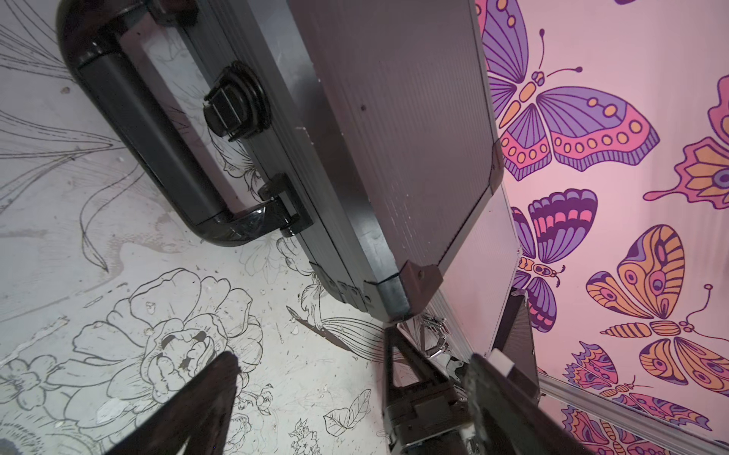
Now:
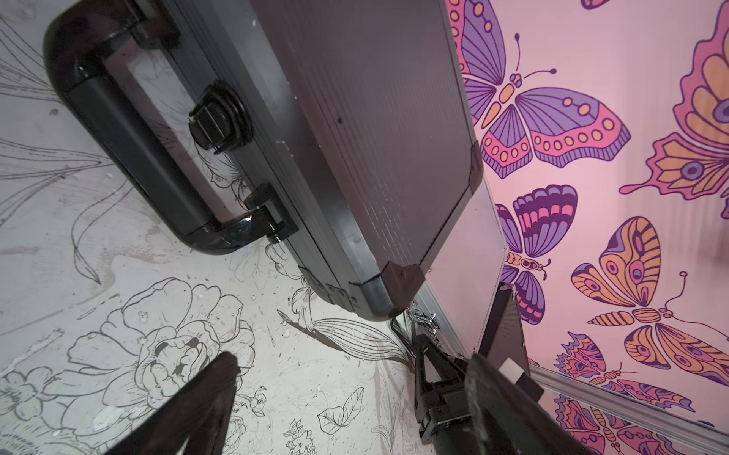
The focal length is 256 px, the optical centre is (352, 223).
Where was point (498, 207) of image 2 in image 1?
[513, 210]
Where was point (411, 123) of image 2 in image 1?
[434, 116]
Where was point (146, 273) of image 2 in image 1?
[155, 263]
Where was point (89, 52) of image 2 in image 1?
[103, 26]
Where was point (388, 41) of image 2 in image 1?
[415, 27]
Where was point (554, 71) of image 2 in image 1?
[579, 69]
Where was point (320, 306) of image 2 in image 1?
[330, 304]
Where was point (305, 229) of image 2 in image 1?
[320, 223]
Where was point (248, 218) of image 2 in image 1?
[261, 210]
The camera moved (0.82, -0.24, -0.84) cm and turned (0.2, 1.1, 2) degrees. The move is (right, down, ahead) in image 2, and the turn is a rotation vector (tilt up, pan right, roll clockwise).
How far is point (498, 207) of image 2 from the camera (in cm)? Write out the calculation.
In image 1: (513, 210)
Lens distortion: small
With the camera's turn undone = (513, 210) rotated by (-0.2, -1.1, -2) degrees = (506, 206)
Shift in x = 506 − 498 = 8 px, too small to triangulate
Estimated depth ≈ 49.2 cm
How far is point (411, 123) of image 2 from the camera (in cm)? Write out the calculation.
In image 1: (434, 116)
Lens distortion: small
With the camera's turn undone = (434, 116) rotated by (-0.2, -1.1, -2) degrees = (425, 115)
Shift in x = 425 − 411 = 14 px
Pixels from centre = 425 − 352 = 73 px
Depth = (focal length × move right − pixels from centre × move ahead) / shift = (256 × 0.82 − 73 × (-0.84)) / 14 = (209.92 − (-61.32)) / 14 = 271.24 / 14 = 19.4 cm
